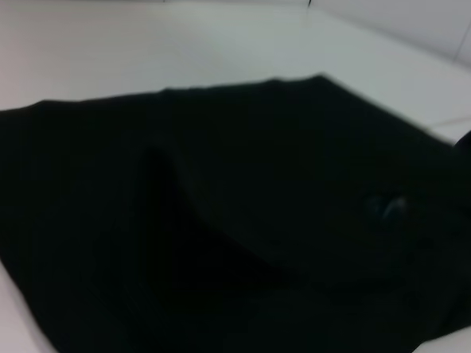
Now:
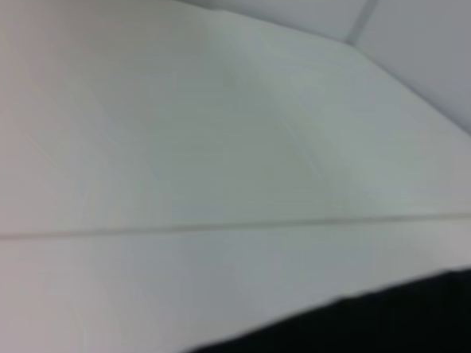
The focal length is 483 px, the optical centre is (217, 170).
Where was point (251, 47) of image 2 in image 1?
[212, 29]
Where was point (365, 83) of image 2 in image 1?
[331, 39]
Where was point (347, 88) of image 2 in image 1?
[313, 46]
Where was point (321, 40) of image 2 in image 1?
[281, 10]
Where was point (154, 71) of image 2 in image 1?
[122, 66]
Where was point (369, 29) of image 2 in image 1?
out of view
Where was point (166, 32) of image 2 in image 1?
[128, 32]
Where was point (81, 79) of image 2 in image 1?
[53, 85]
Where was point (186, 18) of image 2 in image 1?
[145, 16]
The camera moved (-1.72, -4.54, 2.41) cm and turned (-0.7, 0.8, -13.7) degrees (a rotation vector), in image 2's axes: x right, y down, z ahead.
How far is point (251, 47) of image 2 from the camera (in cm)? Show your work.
Same point in image 1: (212, 29)
Lens distortion: small
With the camera's turn undone = (212, 29) rotated by (0.7, -0.8, 13.7) degrees = (240, 25)
Disparity in y = 25 - 47 = -22 px
Pixels from centre = 25 - 170 = -145 px
Depth = (focal length * move down - pixels from centre * move ahead) / disparity = (483 * (-4.54) - (-145) * 2.41) / (-22) = (-2192.82 - (-349.45)) / (-22) = -1843.37 / (-22) = 83.8 cm
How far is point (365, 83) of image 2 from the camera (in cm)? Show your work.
Same point in image 1: (331, 39)
Lens distortion: small
With the camera's turn undone = (331, 39) rotated by (0.7, -0.8, 13.7) degrees = (353, 63)
Disparity in y = 63 - 83 = -20 px
Pixels from centre = 63 - 170 = -107 px
Depth = (focal length * move down - pixels from centre * move ahead) / disparity = (483 * (-4.54) - (-107) * 2.41) / (-20) = (-2192.82 - (-257.87)) / (-20) = -1934.95 / (-20) = 96.7 cm
